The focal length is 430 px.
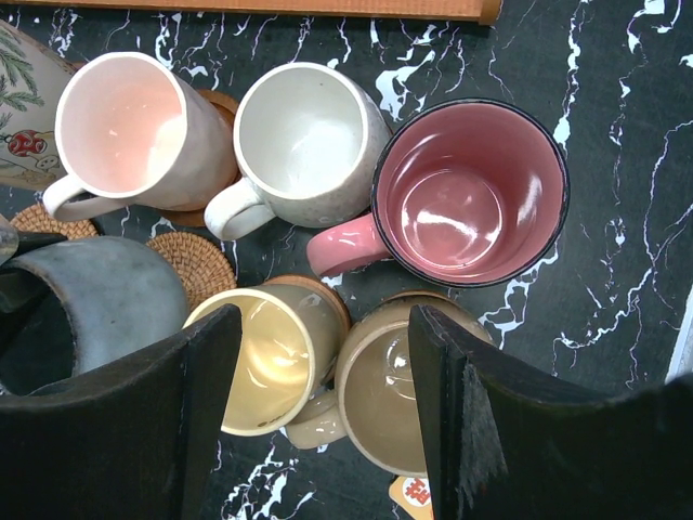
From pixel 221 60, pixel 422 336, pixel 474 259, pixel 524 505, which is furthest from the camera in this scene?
pixel 221 60

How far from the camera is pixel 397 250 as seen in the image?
0.200 meters

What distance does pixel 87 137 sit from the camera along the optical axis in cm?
27.1

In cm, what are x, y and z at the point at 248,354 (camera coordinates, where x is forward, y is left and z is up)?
(32.1, 7.4, -6.8)

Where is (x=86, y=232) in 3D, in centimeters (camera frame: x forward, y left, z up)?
(35.7, 22.1, 2.7)

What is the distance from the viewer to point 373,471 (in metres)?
0.324

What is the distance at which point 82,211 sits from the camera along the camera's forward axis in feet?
0.967

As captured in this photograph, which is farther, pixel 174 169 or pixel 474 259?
pixel 474 259

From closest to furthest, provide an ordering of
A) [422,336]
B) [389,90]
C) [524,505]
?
[524,505], [422,336], [389,90]

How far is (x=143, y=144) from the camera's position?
12.03 inches

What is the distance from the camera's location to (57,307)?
0.262m

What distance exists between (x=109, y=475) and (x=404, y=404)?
0.252 metres

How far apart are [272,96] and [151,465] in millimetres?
224

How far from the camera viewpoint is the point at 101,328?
209mm

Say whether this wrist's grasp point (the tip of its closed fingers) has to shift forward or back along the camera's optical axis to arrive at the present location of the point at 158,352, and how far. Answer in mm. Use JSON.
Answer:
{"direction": "back", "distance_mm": 54}

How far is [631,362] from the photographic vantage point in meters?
0.294

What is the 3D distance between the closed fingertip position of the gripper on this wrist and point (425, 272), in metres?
0.066

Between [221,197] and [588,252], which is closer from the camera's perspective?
[221,197]

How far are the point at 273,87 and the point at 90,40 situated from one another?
9.05 inches

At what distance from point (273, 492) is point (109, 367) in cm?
29.6

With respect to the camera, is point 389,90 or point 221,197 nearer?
point 221,197

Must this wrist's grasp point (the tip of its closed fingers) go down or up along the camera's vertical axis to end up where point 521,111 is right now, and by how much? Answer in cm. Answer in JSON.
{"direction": "up", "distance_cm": 8.4}

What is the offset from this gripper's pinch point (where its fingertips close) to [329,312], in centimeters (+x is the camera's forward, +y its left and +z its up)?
(14.7, 0.4, -1.7)

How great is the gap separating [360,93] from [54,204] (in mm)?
204

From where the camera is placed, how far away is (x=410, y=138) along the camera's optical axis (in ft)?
0.666

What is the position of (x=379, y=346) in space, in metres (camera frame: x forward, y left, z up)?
(0.297, -0.022, -0.057)

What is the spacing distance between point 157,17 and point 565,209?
355 millimetres
